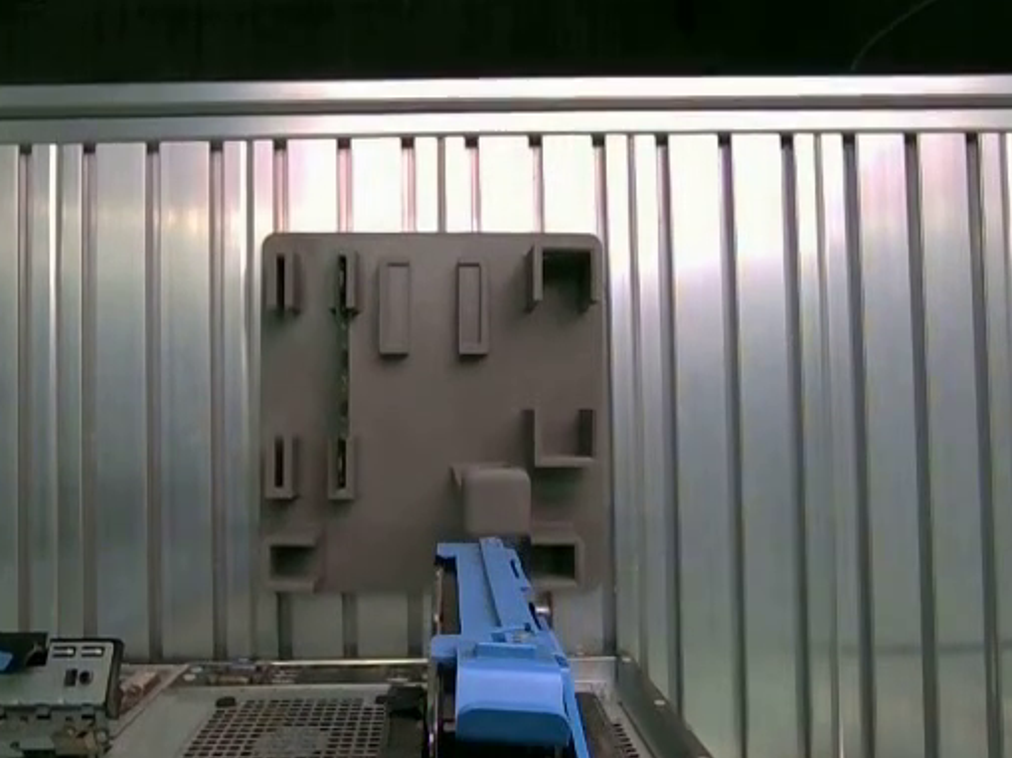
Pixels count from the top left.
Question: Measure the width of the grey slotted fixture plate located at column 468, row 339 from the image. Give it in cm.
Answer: 20

